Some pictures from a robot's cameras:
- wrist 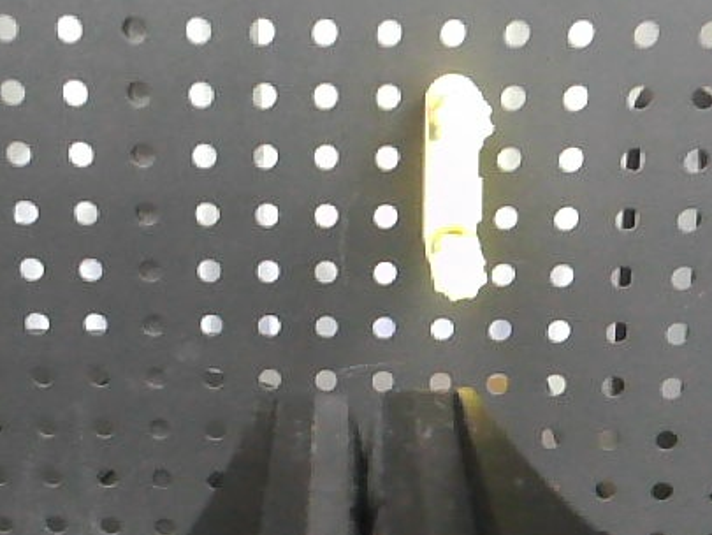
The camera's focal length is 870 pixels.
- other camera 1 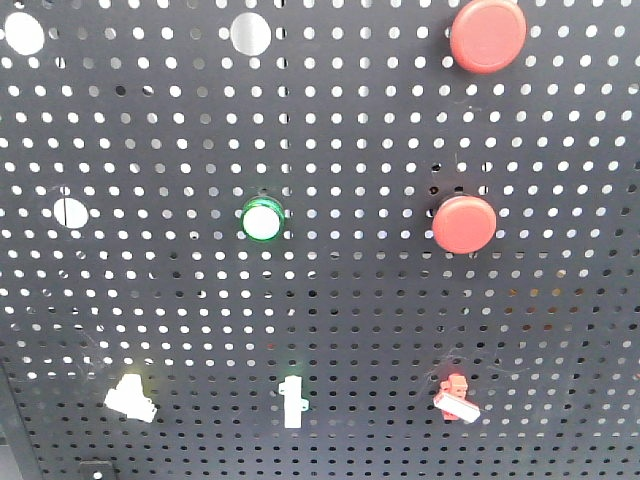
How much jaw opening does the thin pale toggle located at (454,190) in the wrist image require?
16 mm
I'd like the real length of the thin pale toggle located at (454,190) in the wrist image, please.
57 mm
